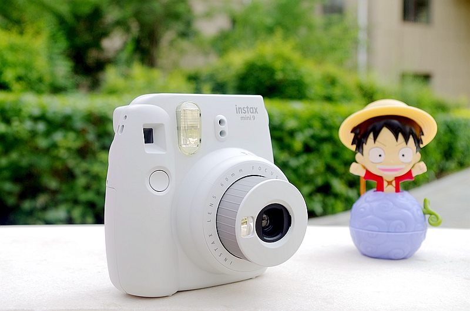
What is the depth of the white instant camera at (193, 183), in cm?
32.6
